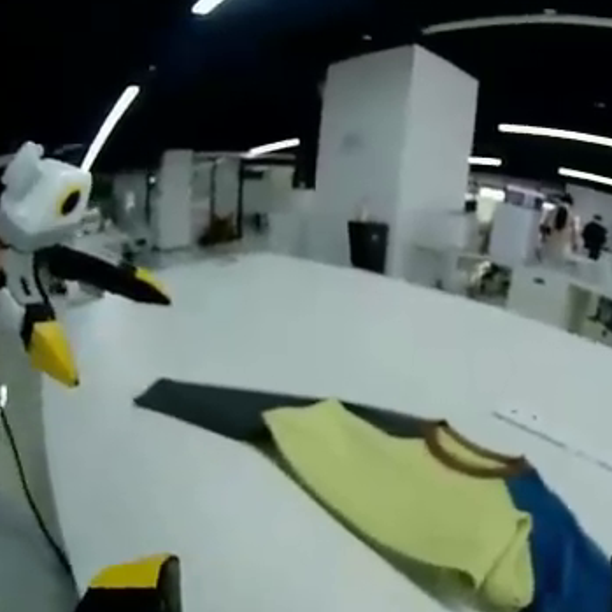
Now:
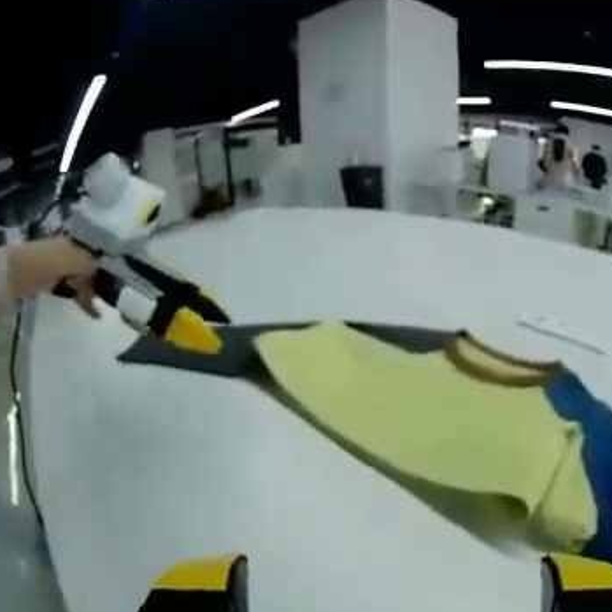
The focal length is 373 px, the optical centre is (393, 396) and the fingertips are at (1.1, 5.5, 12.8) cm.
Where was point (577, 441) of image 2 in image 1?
[526, 529]
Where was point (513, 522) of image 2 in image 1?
[464, 591]
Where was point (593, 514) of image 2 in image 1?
[530, 589]
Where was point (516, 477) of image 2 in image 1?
[469, 556]
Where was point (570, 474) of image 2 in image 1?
[516, 556]
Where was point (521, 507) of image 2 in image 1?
[470, 581]
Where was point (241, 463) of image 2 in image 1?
[247, 520]
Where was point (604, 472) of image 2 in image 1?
[545, 557]
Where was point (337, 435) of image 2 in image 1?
[328, 505]
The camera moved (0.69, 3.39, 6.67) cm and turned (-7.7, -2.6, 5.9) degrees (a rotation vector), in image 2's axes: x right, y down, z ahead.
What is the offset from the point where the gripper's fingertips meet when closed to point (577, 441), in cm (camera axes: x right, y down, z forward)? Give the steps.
In image 1: (526, 529)
Lens distortion: too large to triangulate
Depth: about 26.4 cm
Right of the camera: about 14.4 cm
Down from the camera: about 3.5 cm
Offset = (right, down, depth) - fingertips = (14.4, 3.5, 26.4) - (1.1, 5.5, 12.8) = (13.3, -2.0, 13.6) cm
Between the fingers? no
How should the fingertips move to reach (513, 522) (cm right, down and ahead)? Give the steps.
In image 1: (464, 591)
Lens distortion: too large to triangulate
Depth: about 23.2 cm
Right of the camera: about 8.1 cm
Down from the camera: about 8.5 cm
Offset = (right, down, depth) - fingertips = (8.1, 8.5, 23.2) - (1.1, 5.5, 12.8) = (7.0, 3.0, 10.4) cm
Between the fingers? no
